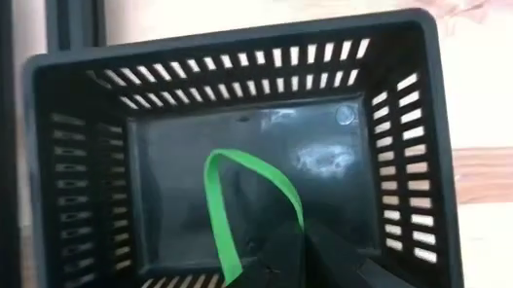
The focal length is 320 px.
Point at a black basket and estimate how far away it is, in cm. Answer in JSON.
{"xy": [312, 93], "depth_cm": 16.6}
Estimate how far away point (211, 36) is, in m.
0.123
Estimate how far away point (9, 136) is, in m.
0.176
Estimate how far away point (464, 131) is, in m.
0.164
